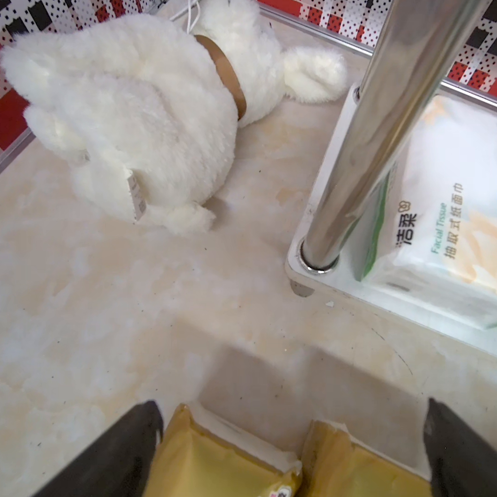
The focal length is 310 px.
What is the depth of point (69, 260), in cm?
26.5
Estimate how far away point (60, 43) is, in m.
0.203
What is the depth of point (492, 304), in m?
0.179
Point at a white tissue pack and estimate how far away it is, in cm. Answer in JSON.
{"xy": [450, 257], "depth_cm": 17.0}
